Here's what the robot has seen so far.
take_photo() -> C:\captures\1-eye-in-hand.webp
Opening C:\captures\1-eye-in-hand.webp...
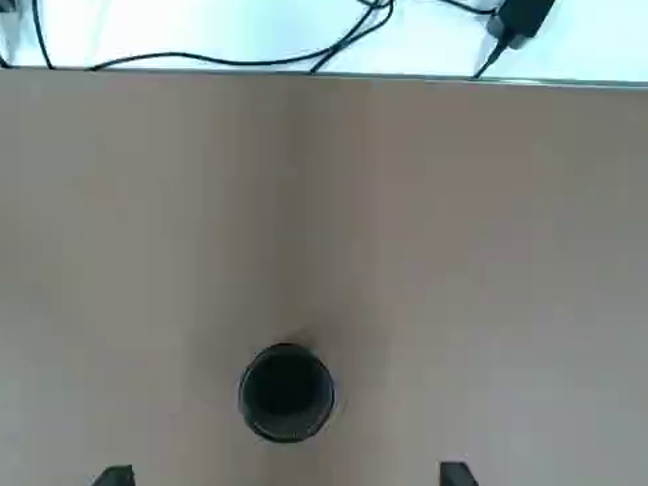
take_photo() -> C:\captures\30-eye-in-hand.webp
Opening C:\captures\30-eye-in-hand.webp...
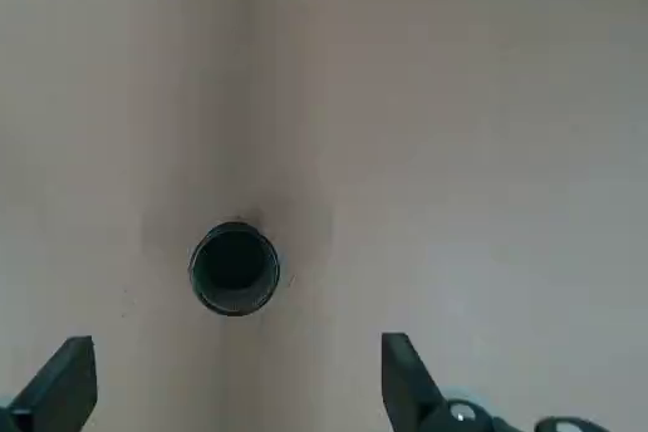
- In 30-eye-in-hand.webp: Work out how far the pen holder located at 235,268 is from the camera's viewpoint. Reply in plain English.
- Its depth is about 55.3cm.
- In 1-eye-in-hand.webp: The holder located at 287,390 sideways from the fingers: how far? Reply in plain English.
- Approximately 2.8cm to the left.
